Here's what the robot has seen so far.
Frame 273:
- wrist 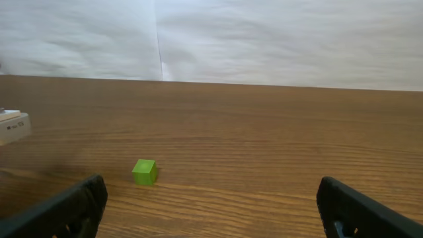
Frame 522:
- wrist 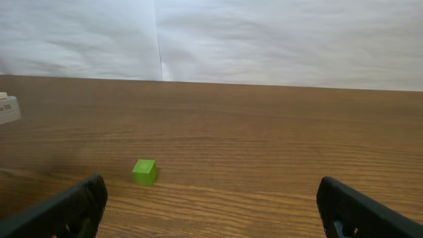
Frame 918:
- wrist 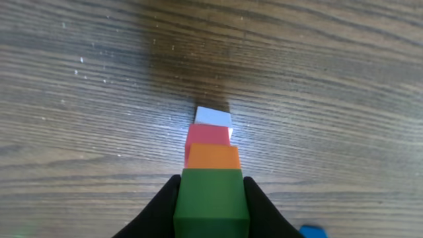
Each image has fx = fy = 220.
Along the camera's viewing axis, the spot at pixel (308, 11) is 13.8 cm out.
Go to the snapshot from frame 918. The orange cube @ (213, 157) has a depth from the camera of 10.4 cm.
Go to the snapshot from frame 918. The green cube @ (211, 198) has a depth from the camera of 7.7 cm.
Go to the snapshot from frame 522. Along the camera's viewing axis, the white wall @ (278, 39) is 56.3 cm out.
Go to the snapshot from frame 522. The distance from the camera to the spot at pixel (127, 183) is 32.4 cm.
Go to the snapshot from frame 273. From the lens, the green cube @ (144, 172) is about 30.3 cm away.
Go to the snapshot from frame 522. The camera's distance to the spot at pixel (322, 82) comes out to 60.9 cm.
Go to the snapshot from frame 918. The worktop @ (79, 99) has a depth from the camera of 16.4 cm.
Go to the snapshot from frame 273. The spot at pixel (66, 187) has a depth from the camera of 31.7 cm.
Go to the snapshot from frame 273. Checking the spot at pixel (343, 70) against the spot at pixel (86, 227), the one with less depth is the spot at pixel (86, 227).
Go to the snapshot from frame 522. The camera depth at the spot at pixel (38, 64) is 69.2 cm.
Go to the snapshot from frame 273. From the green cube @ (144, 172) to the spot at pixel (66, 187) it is 12.3 cm.
